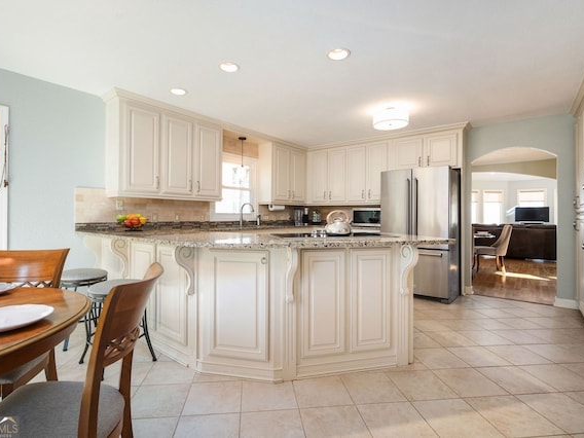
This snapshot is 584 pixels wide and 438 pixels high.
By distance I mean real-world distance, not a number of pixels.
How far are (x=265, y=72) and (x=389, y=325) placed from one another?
7.46 feet

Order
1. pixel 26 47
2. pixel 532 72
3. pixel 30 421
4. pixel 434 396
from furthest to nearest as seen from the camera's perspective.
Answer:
pixel 532 72
pixel 26 47
pixel 434 396
pixel 30 421

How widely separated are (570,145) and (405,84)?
246 cm

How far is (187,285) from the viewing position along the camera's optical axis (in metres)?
2.21

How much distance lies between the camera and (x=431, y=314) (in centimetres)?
352

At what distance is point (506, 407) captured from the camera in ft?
5.87

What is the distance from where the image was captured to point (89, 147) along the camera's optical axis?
313cm

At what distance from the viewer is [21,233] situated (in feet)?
8.83

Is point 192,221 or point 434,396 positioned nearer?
point 434,396

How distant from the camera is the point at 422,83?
289 cm

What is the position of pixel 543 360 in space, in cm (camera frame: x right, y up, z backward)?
(191, -108, -240)

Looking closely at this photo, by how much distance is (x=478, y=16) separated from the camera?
1.94 meters

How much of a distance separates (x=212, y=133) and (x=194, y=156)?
0.42 metres

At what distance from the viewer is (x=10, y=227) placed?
8.63 feet

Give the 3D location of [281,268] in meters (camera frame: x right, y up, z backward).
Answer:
(-0.07, -0.32, -1.99)

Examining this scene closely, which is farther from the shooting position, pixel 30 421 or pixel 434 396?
pixel 434 396

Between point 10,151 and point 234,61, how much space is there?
2.12 metres

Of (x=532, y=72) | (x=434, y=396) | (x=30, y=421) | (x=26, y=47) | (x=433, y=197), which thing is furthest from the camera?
(x=433, y=197)

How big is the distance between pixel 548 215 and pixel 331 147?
8.47 metres

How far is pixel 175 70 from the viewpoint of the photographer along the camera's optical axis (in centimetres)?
262

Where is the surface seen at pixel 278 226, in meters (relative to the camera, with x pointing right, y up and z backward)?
(-0.24, -0.13, -5.25)

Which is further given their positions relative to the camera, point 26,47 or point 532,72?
point 532,72

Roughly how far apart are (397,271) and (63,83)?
3428 mm
